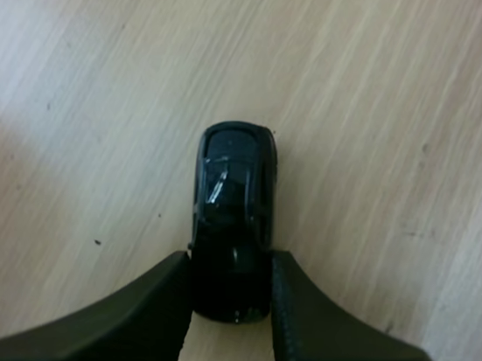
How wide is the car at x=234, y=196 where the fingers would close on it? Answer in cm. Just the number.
2.6
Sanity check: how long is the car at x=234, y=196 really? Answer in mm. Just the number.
66
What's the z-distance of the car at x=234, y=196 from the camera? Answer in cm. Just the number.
11.0
